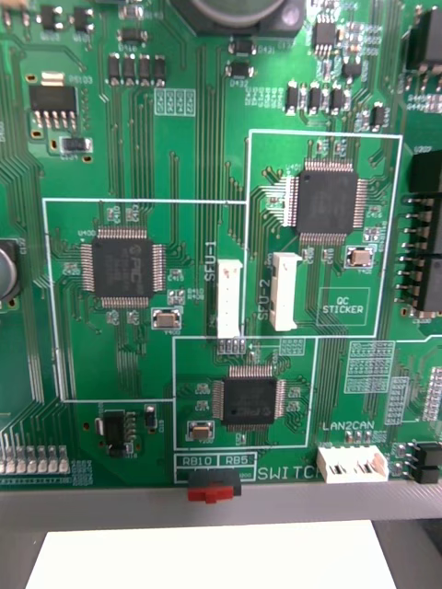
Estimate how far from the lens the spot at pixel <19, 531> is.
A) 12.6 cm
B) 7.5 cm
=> B
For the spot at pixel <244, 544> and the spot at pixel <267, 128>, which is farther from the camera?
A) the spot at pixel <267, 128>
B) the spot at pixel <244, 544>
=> B
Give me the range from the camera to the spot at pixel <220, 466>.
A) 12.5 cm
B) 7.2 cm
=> B
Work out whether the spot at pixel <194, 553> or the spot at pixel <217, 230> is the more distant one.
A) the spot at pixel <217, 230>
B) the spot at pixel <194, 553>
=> B
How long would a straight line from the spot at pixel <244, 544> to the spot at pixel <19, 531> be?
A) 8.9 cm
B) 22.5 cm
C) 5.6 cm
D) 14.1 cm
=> B
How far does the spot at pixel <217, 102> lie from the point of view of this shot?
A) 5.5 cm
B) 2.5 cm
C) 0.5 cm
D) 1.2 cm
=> A
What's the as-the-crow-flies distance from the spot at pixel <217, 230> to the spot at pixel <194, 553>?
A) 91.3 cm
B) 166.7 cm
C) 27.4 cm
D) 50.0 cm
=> C
